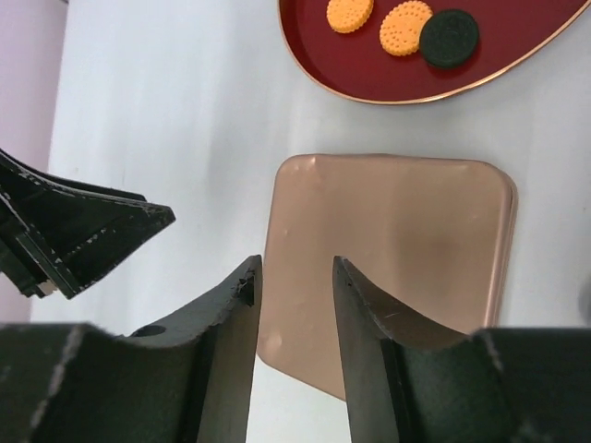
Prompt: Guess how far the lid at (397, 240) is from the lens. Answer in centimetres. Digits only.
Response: 25.3

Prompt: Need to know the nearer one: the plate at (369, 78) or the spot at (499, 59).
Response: spot at (499, 59)

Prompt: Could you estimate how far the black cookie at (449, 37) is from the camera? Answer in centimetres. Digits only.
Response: 29.2

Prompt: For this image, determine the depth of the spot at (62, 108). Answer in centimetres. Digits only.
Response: 66.5

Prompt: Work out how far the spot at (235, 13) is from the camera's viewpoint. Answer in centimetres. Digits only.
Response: 45.2

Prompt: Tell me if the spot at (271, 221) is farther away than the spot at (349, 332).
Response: yes

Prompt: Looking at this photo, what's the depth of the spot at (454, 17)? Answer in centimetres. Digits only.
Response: 28.9

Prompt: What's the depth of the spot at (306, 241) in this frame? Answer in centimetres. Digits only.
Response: 29.3

